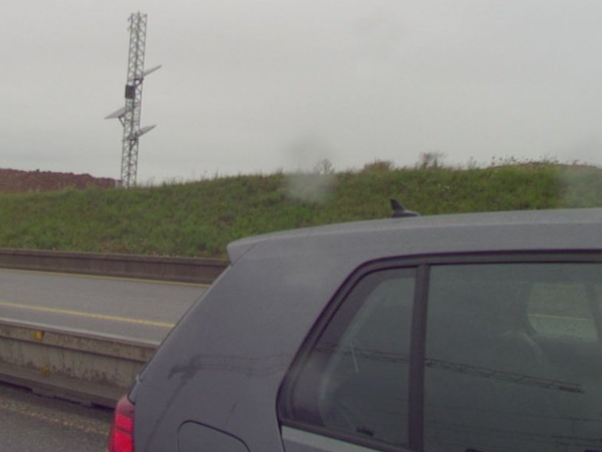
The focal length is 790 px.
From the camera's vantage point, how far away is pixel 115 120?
42197mm

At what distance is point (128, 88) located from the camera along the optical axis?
4227 centimetres

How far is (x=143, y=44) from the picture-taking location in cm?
4245

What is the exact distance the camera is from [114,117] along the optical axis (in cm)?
4235

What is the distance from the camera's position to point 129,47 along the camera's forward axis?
42313 millimetres

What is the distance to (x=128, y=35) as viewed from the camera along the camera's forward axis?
4230cm

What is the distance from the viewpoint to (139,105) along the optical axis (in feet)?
139

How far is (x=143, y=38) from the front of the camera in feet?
140

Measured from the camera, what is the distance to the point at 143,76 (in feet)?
140
